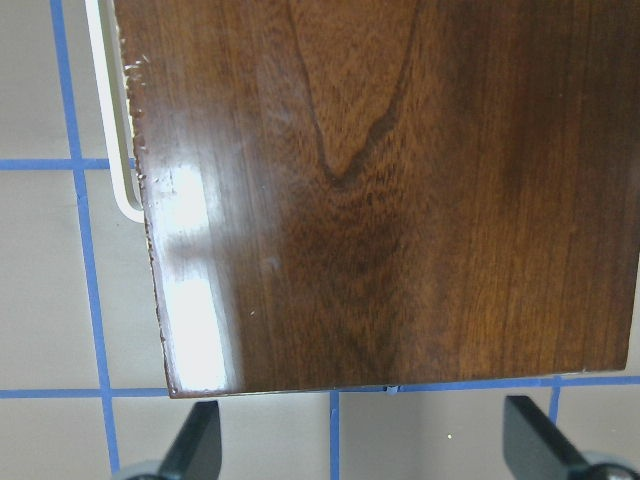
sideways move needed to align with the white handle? Left: 0.146 m
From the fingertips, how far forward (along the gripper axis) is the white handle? 0.141 m
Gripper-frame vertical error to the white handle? Up: 0.145 m
